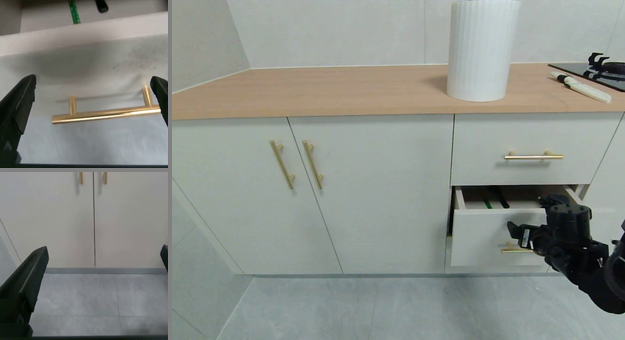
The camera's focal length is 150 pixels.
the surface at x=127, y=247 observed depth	75 cm
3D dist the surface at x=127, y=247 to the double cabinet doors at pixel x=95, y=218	23 cm
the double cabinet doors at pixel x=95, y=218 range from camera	65 cm
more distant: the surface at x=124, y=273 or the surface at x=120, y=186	The surface at x=124, y=273
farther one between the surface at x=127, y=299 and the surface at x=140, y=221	The surface at x=127, y=299
